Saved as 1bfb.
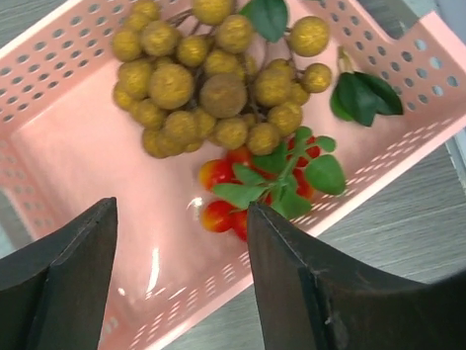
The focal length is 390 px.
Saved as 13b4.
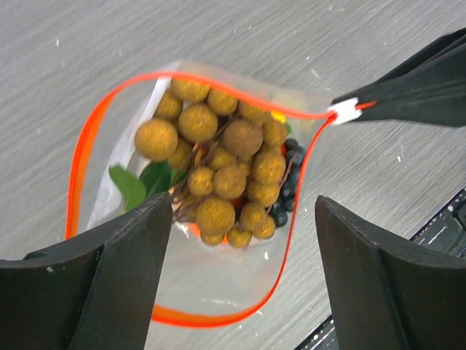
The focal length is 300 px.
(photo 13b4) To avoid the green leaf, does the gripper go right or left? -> Right
